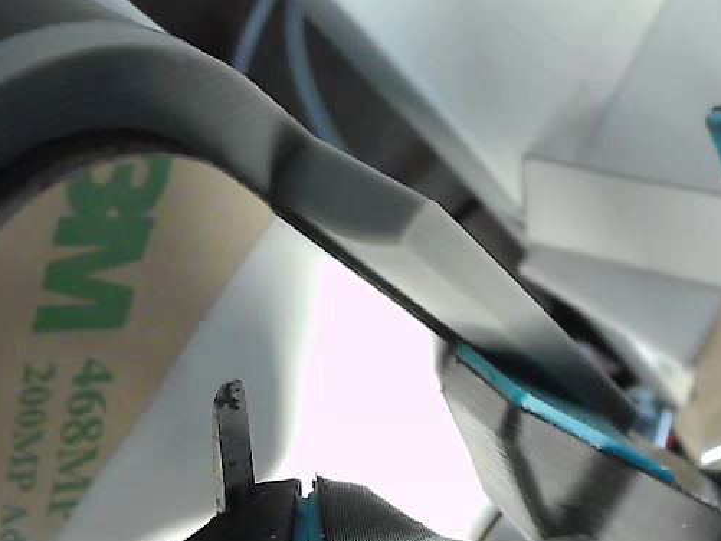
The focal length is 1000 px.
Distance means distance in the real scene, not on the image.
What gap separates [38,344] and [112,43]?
0.032 metres

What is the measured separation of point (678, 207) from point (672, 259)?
0.019 meters

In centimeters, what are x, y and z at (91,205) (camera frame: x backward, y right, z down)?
(-9.6, -2.7, -0.7)

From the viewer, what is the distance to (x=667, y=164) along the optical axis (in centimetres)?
31.8

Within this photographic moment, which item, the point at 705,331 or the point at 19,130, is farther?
the point at 705,331

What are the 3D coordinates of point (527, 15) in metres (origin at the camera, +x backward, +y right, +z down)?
(-0.290, 0.050, -0.079)

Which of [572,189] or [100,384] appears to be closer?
[100,384]

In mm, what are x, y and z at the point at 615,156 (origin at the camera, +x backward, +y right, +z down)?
(-331, 87, -40)

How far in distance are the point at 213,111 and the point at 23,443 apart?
43mm

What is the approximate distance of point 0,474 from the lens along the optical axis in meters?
0.102

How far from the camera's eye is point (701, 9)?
32.6 cm

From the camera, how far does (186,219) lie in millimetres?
105

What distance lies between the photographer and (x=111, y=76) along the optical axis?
0.327 ft

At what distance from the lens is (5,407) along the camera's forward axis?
99 mm

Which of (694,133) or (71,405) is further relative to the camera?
(694,133)

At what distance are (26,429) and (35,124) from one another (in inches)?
1.30

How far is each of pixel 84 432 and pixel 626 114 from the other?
26.8 centimetres

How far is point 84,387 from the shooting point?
0.105 meters

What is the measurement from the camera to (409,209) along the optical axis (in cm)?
11.0

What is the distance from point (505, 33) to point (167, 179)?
0.207m

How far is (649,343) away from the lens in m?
0.310
